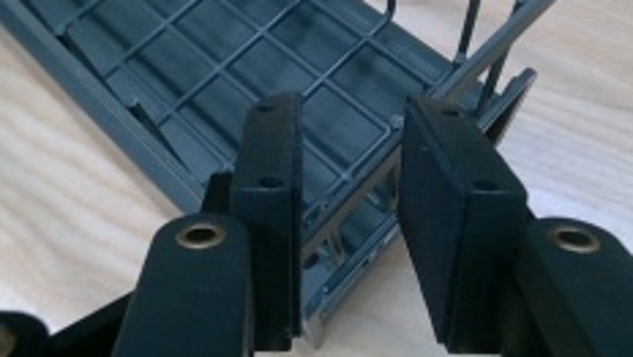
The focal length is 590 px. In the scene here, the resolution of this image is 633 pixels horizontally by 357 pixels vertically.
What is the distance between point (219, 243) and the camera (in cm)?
7.3

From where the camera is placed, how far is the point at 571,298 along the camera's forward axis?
6.4 centimetres

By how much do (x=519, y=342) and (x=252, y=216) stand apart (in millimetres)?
38

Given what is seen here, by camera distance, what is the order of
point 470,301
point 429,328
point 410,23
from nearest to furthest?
point 470,301 → point 429,328 → point 410,23

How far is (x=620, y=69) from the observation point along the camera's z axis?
8.79 inches

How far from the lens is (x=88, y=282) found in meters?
0.21

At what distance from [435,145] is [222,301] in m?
0.04

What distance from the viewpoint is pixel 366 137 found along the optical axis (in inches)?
8.27

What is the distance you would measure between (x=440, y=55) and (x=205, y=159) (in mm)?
96

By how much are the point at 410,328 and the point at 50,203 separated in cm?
13.7

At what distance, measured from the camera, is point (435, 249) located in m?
0.09

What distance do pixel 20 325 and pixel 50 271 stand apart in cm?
16.1

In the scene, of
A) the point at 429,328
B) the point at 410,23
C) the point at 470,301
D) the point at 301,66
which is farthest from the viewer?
the point at 410,23

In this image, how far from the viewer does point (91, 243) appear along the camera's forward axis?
0.21 metres

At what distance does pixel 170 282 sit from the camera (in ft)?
0.22

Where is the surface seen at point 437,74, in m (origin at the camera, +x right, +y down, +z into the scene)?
(0.045, -0.039, 0.220)

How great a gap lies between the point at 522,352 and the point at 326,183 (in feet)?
0.43

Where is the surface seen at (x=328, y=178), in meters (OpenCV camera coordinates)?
(0.004, 0.000, 0.206)

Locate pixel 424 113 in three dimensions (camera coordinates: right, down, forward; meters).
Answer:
(0.018, -0.011, 0.098)

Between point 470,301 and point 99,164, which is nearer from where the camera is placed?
point 470,301

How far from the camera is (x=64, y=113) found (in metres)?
0.23

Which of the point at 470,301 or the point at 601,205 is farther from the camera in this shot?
the point at 601,205
